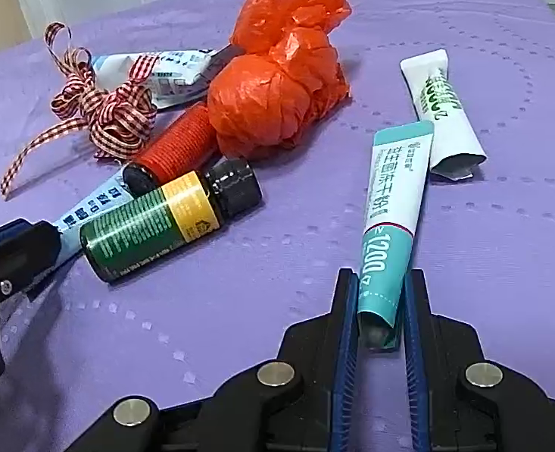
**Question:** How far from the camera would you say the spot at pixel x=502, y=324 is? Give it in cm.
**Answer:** About 11.7 cm.

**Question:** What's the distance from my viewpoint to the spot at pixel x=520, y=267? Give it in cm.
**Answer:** About 12.7 cm.

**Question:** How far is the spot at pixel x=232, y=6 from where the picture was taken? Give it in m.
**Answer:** About 0.375 m.

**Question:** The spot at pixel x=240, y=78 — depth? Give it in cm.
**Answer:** About 17.5 cm.

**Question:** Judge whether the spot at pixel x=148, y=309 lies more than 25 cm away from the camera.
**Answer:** No.

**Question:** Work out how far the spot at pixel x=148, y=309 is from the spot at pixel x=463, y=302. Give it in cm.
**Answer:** About 10.4 cm.

